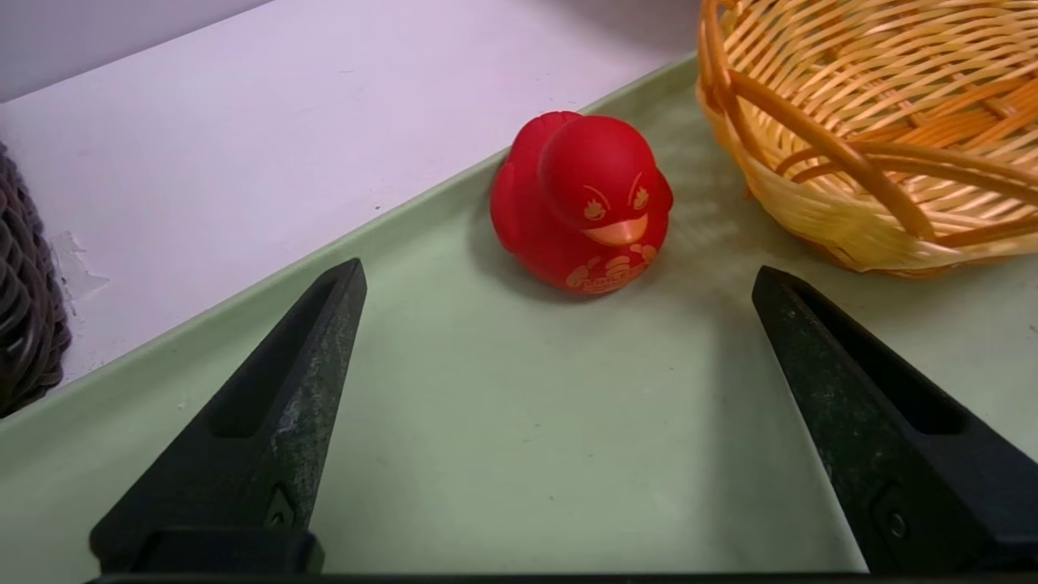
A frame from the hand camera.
Input: x, y, z in centimetres of the small red duck relative to the camera (x forward, y right, z up)?
Output: 11.3, 1.4, 2.1
